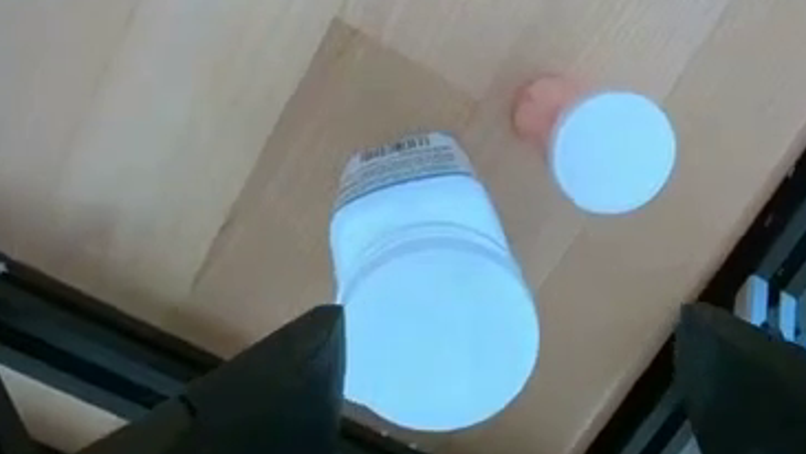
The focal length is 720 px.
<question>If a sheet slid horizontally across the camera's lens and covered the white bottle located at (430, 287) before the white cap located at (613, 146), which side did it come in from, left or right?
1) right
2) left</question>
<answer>2) left</answer>
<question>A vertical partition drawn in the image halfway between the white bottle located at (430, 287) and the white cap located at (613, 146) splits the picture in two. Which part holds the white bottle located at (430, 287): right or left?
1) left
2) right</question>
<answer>1) left</answer>
